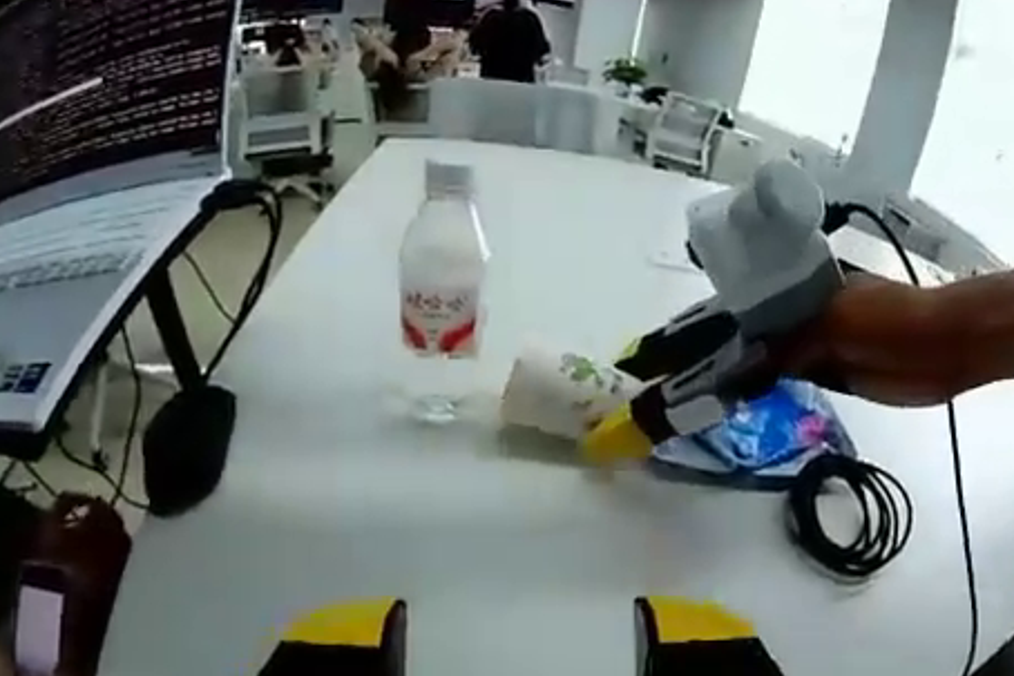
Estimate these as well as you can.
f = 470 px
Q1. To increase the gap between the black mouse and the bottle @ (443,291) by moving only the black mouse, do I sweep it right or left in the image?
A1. Left

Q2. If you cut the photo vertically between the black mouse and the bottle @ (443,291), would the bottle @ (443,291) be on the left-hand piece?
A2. No

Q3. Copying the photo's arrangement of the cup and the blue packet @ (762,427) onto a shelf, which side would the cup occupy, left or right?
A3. Left

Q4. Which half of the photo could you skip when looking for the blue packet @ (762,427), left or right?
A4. Left

